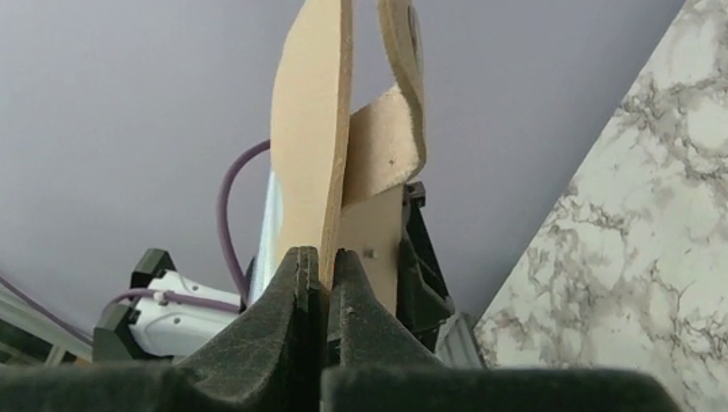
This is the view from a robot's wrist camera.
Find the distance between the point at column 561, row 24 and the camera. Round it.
Close to 75 centimetres.
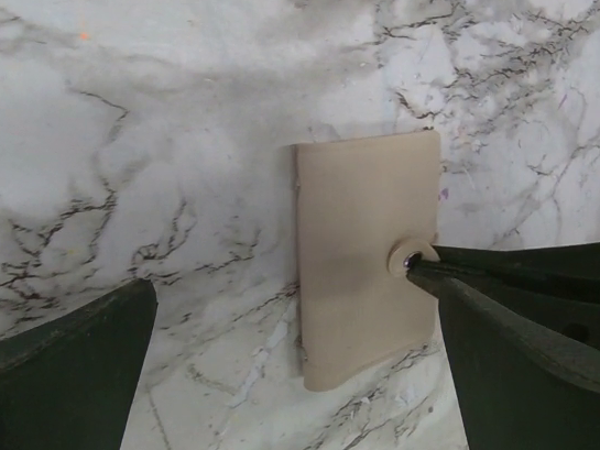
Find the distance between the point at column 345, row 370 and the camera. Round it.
Close to 22 centimetres.
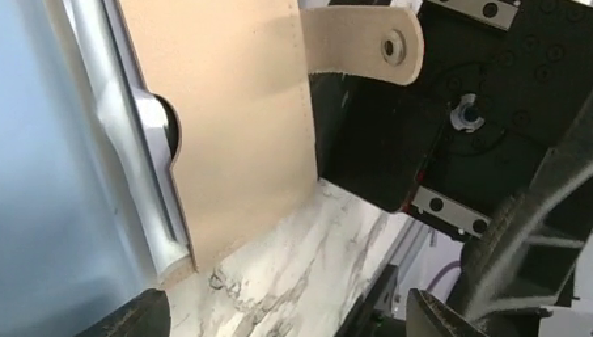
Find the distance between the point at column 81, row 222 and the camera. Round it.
Close to 14 centimetres.
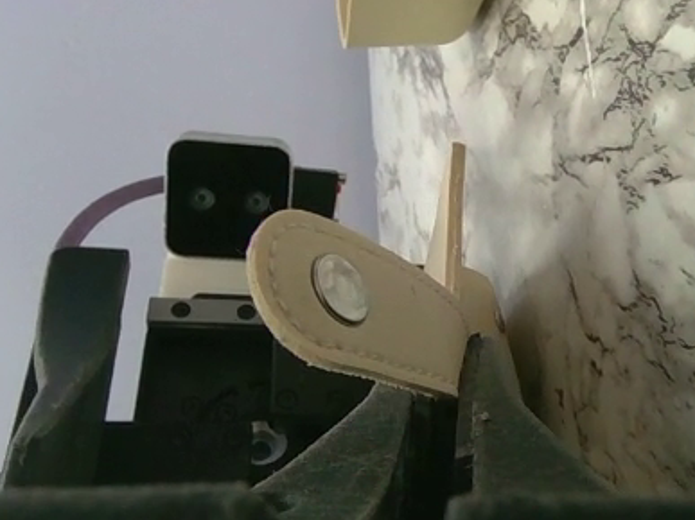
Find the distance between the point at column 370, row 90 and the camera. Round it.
Close to 67 centimetres.
